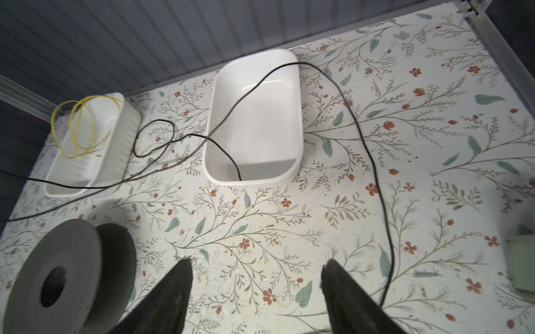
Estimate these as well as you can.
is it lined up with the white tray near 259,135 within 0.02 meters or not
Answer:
no
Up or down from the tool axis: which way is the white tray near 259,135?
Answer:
down
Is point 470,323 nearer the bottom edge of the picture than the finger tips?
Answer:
yes
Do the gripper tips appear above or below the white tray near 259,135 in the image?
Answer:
below
